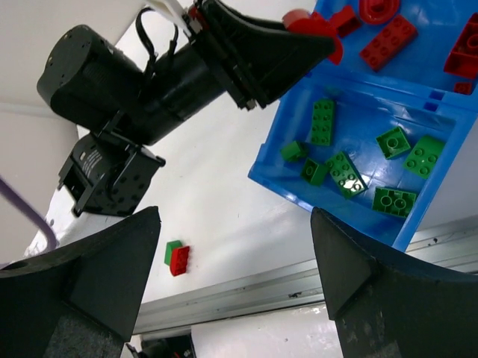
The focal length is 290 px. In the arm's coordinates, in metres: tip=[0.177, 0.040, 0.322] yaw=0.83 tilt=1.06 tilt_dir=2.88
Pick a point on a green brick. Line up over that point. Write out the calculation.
Green brick: pixel (392, 201)
Where the gripper would land: (385, 195)
Gap right in the picture ≈ 0.008 m
Gap up in the picture ≈ -0.007 m
Picture right, in the arm's axes = (cos(yaw), sin(yaw)) = (cos(0.83), sin(0.83)) = (0.675, 0.738)
Picture up, in the arm's axes = (-sin(yaw), cos(yaw)) = (-0.738, 0.675)
Move = gap right × picture right + gap up × picture up = 0.008 × (0.675, 0.738) + (-0.007) × (-0.738, 0.675) = (0.011, 0.001) m
Goal = tip + move = (0.177, 0.040) + (0.011, 0.001) = (0.188, 0.041) m
Length of the move = √(0.011² + 0.001²) = 0.011 m
Already lined up (within 0.02 m)? 0.011 < 0.02, so yes
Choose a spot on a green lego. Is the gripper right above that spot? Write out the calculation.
Green lego: pixel (420, 162)
Where the gripper would land: (385, 195)
Gap right in the picture ≈ 0.041 m
Gap up in the picture ≈ 0.041 m
Picture right, in the arm's axes = (cos(yaw), sin(yaw)) = (cos(0.83), sin(0.83)) = (0.675, 0.738)
Picture up, in the arm's axes = (-sin(yaw), cos(yaw)) = (-0.738, 0.675)
Move = gap right × picture right + gap up × picture up = 0.041 × (0.675, 0.738) + 0.041 × (-0.738, 0.675) = (-0.003, 0.058) m
Goal = tip + move = (0.177, 0.040) + (-0.003, 0.058) = (0.174, 0.098) m
Length of the move = √((-0.003)² + 0.058²) = 0.058 m
Lined up (within 0.02 m)? 0.058 ≥ 0.02, so no
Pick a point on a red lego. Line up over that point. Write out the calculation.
Red lego: pixel (399, 33)
Where the gripper would land: (385, 195)
Gap right in the picture ≈ 0.018 m
Gap up in the picture ≈ 0.204 m
Picture right, in the arm's axes = (cos(yaw), sin(yaw)) = (cos(0.83), sin(0.83)) = (0.675, 0.738)
Picture up, in the arm's axes = (-sin(yaw), cos(yaw)) = (-0.738, 0.675)
Move = gap right × picture right + gap up × picture up = 0.018 × (0.675, 0.738) + 0.204 × (-0.738, 0.675) = (-0.138, 0.151) m
Goal = tip + move = (0.177, 0.040) + (-0.138, 0.151) = (0.039, 0.191) m
Length of the move = √((-0.138)² + 0.151²) = 0.205 m
Already lined up (within 0.02 m)? 0.205 ≥ 0.02, so no
